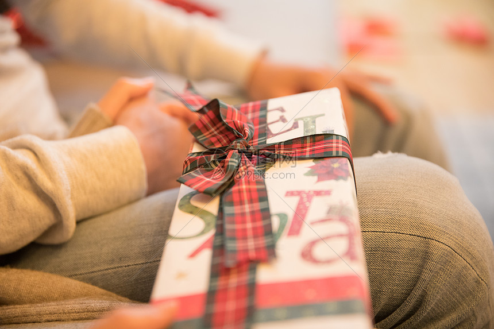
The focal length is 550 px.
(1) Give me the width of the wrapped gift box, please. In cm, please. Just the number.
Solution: 22
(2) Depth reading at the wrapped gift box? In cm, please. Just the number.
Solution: 52
